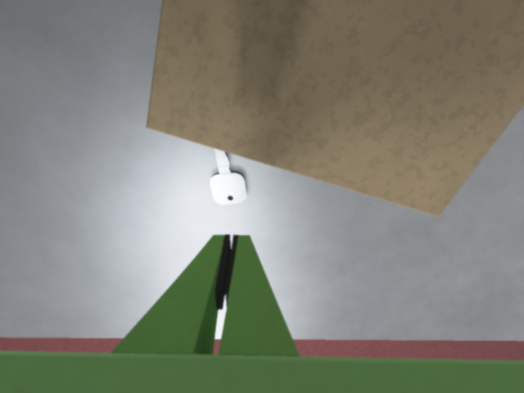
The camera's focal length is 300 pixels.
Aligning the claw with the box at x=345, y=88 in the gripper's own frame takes 3.9 cm to the right and 4.7 cm up.
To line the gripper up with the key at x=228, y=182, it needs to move 1.1 cm to the left.
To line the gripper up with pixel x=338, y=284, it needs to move 6.8 cm to the right.
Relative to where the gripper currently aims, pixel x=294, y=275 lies 3.4 cm to the right and 9.9 cm down.
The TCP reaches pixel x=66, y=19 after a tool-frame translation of 8.3 cm to the left, 6.7 cm up and 8.3 cm forward.
